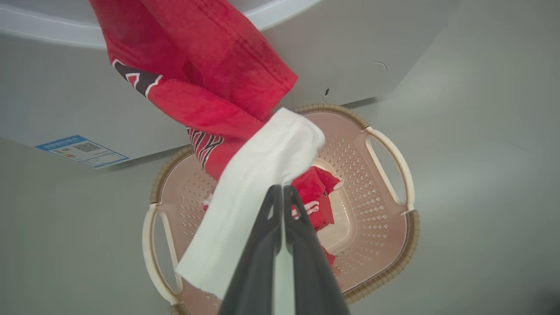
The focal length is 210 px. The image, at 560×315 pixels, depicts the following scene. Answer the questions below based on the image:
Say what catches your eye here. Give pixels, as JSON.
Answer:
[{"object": "broad white trim band", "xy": [258, 175]}]

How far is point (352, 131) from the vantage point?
0.262 meters

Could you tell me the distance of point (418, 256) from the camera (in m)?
0.367

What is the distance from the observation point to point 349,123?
10.09 inches

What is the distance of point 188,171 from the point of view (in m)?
0.260

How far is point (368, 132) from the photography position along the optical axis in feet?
0.805

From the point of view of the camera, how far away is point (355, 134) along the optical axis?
0.860ft
